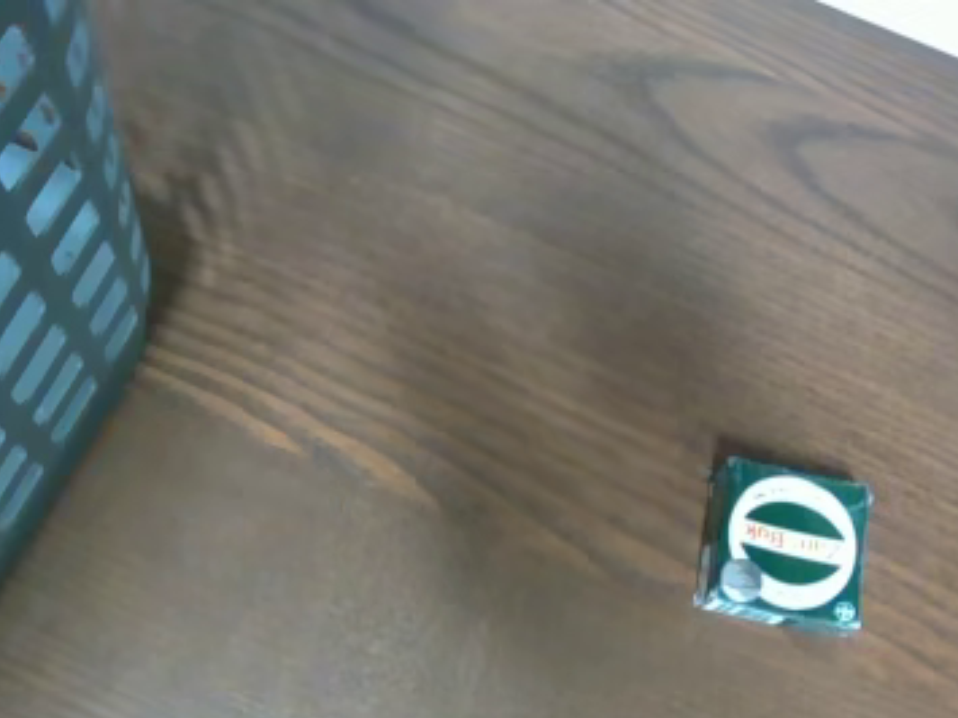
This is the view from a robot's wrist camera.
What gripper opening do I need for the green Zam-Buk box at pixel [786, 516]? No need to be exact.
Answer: 0.06 m.
